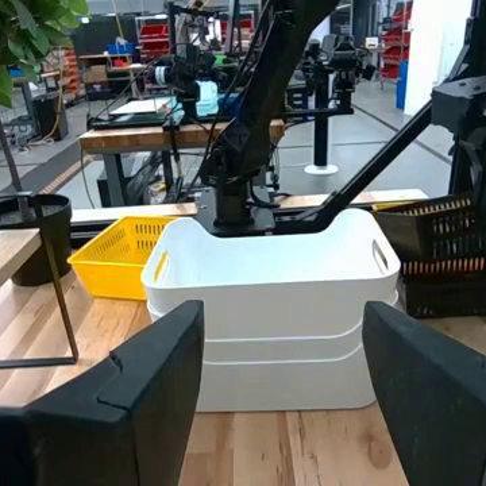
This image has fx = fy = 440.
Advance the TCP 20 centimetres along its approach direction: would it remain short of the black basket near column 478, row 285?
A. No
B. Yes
B
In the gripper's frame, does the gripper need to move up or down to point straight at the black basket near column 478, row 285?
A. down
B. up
A
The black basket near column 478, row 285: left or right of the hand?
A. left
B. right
B
